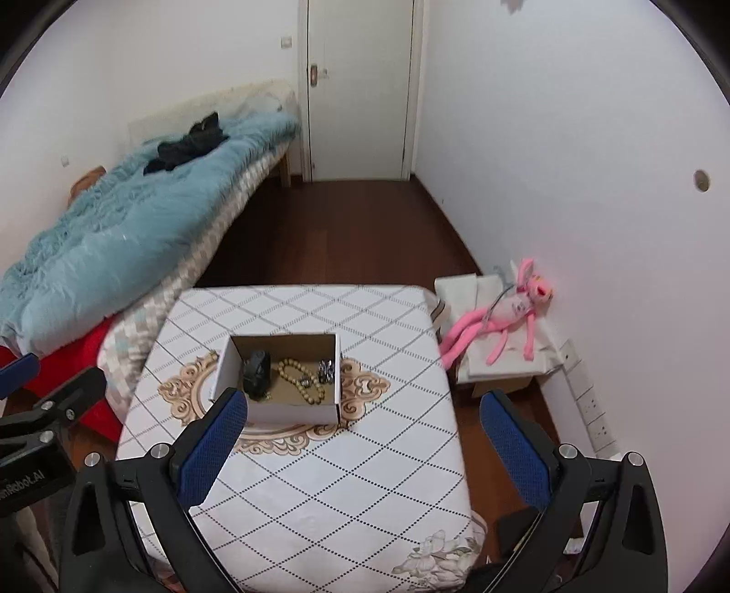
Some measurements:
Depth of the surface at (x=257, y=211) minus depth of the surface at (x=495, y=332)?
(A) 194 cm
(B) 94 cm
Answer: (B) 94 cm
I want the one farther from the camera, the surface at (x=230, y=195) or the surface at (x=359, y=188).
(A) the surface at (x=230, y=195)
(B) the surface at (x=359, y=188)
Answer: (B) the surface at (x=359, y=188)
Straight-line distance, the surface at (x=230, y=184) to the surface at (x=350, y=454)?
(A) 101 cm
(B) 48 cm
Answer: (A) 101 cm
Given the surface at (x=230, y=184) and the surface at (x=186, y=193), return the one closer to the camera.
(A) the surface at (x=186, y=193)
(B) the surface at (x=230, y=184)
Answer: (A) the surface at (x=186, y=193)
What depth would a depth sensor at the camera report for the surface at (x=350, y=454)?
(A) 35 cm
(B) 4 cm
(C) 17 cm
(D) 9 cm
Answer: (A) 35 cm
